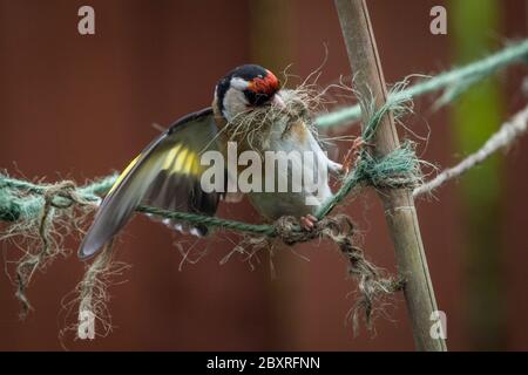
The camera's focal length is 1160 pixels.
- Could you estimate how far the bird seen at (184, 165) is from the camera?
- 0.464 meters
